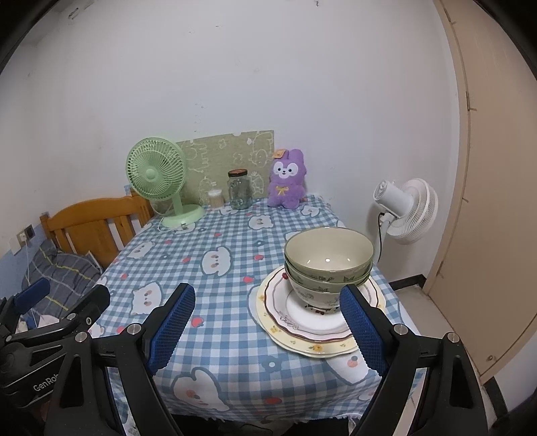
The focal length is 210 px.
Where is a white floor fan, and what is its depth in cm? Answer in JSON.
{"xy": [411, 205], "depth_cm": 66.3}
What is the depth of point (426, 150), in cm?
76.1
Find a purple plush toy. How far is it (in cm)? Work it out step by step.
Pixel: (288, 170)
Edge pixels: (269, 177), (303, 179)
Size in the image = sqrt((303 - 269)^2 + (179 - 177)^2) = 34 px
True size ≈ 12.2 cm
Depth = focal length * true size / size in the image = 210 * 12.2 / 34 = 75.4 cm
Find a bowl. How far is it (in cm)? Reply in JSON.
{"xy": [338, 255], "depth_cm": 30.7}
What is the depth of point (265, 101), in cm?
66.7
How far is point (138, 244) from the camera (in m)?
0.582
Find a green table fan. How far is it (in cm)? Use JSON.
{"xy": [155, 167], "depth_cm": 53.4}
